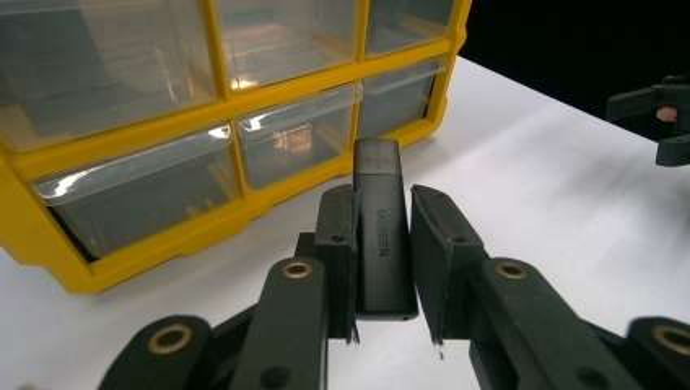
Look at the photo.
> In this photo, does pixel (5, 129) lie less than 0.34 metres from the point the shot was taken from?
yes
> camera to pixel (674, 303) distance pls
290 millimetres
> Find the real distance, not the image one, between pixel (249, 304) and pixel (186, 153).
118 millimetres
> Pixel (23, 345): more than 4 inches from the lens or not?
yes
